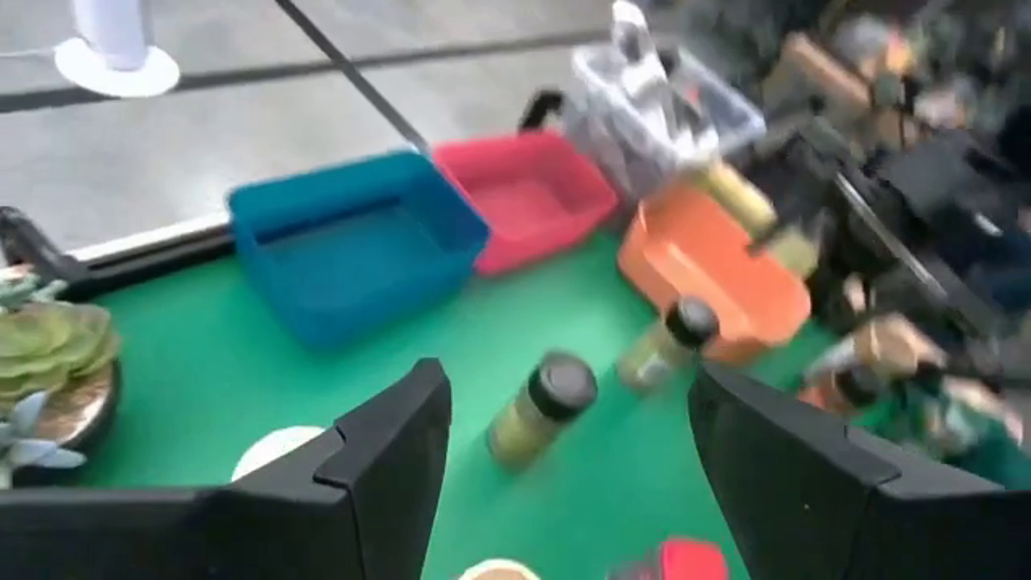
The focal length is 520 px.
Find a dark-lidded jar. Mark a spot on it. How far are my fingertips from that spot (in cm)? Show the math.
Where the fingertips would meet: pixel (568, 386), depth ≈ 11.0 cm
Dark-lidded jar: pixel (556, 395), depth ≈ 34.3 cm
Ahead = object depth − fingertip depth = 34.3 − 11.0 = 23.3 cm
Right of the fingertips ≈ 1.4 cm
Down from the fingertips ≈ 4.7 cm
Straight-line distance = √(ahead² + right² + down²) = √(23.3² + 1.4² + 4.7²) = 23.8 cm
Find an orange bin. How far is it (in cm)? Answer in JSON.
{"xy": [685, 256], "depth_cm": 66.8}
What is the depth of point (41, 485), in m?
0.287
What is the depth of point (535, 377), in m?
0.352
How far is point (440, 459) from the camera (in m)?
0.093
